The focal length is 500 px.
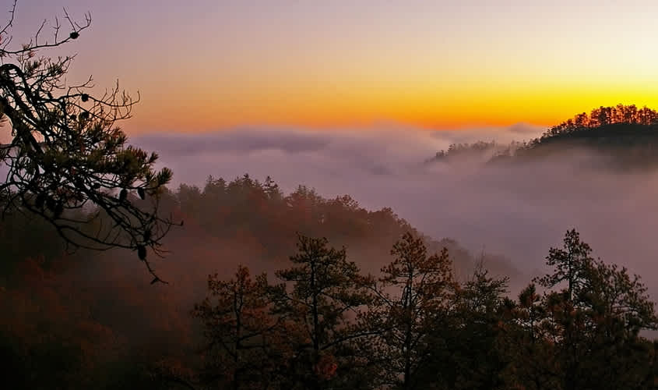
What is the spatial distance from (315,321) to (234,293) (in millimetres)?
2943

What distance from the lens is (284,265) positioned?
7988cm

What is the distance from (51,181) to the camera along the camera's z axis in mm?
5000

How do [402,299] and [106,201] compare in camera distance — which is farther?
[402,299]

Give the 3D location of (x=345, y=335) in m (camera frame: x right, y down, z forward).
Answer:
(0.60, 5.12, 18.44)

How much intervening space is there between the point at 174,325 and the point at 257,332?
142ft

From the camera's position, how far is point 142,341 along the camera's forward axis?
2109 inches

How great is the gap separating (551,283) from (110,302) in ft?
173

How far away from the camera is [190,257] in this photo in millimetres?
77812

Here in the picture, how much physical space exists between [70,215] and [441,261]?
63503mm

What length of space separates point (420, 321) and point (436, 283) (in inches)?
60.1

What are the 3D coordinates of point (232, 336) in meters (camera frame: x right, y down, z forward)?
(-3.55, 5.19, 18.48)

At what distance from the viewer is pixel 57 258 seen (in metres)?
63.7

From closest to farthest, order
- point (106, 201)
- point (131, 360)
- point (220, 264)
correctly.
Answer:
point (106, 201) < point (131, 360) < point (220, 264)

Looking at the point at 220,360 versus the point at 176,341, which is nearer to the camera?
the point at 220,360

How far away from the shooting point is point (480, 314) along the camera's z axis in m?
18.8

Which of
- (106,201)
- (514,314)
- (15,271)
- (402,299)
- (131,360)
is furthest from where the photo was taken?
(15,271)

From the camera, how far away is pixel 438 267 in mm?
18844

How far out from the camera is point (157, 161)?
5.38 metres

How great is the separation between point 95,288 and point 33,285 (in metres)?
7.18

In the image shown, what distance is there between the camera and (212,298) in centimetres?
6334

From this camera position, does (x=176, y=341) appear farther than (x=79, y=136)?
Yes

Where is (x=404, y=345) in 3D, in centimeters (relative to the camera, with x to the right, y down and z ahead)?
(268, 536, 1788)
